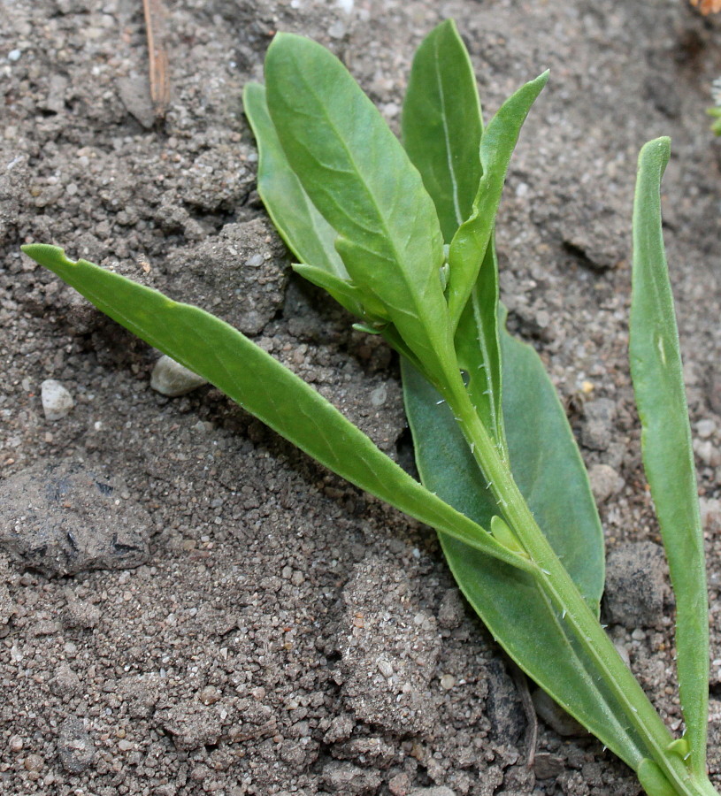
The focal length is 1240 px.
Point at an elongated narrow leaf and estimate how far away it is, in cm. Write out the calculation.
Position in the image: (670, 443)
Endpoints: (643, 147), (701, 770)
Apparent size = sqrt((701 - 643)^2 + (770 - 147)^2) = 626 px
Actual size: about 5.7 cm
Distance from the camera = focal length * actual size / apparent size = 1240 * 5.7 / 626 = 11.3 cm
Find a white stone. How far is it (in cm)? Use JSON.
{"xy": [173, 378], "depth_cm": 11.9}
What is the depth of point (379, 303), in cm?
11.5
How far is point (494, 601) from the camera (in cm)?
11.6
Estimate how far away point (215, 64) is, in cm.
13.1
